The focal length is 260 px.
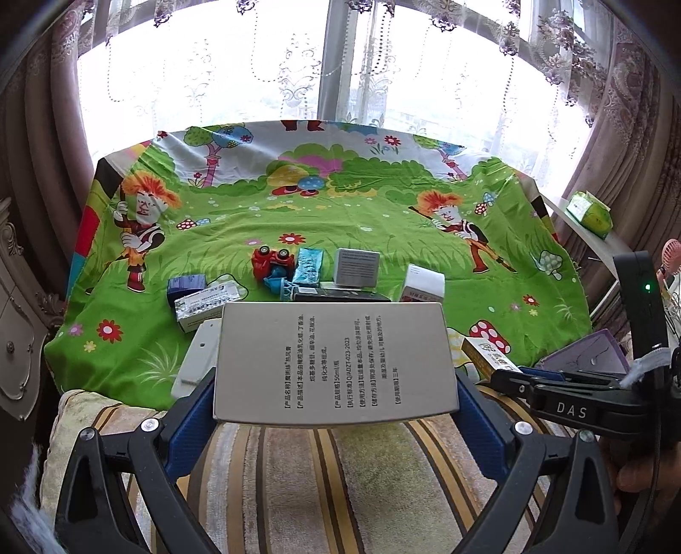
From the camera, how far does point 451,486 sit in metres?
0.11

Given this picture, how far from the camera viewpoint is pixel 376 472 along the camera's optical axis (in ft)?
0.40

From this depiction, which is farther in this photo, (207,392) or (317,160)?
(317,160)

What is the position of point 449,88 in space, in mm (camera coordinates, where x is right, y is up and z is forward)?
(314, 566, 505)

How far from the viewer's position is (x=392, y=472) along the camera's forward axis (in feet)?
0.40

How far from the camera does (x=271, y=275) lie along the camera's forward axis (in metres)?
0.31

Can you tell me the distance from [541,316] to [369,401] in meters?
0.39

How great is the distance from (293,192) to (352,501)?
51.4cm

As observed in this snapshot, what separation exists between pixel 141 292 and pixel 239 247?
0.517 ft

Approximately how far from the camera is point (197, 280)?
276 mm

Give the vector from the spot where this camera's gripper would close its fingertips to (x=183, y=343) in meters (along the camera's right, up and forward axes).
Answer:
(-0.159, -0.016, 0.109)

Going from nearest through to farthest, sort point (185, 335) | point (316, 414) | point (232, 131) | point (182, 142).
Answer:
point (316, 414)
point (185, 335)
point (182, 142)
point (232, 131)

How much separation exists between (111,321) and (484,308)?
0.48 metres

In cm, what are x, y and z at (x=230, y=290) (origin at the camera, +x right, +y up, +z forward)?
(-11.3, 0.5, 26.7)

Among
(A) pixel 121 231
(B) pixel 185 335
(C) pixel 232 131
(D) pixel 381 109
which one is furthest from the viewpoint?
(D) pixel 381 109

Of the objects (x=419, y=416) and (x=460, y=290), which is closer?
(x=419, y=416)

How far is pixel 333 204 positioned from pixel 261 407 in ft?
1.49

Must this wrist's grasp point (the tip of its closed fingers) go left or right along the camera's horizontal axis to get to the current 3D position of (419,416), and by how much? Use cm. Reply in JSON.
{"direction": "right", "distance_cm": 3.1}

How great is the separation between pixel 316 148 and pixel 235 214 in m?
0.27

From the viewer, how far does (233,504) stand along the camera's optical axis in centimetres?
10.0

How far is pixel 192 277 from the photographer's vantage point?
0.907ft

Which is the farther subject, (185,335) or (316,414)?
(185,335)

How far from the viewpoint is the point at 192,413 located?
7.5 centimetres

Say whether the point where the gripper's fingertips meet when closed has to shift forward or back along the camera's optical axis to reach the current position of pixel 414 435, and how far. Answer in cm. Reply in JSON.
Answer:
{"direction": "forward", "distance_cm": 1.9}

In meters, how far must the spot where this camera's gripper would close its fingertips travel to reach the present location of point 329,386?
0.04

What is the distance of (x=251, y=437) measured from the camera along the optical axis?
15.0 cm

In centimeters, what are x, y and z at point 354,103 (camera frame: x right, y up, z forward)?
(5.0, 49.5, 55.0)
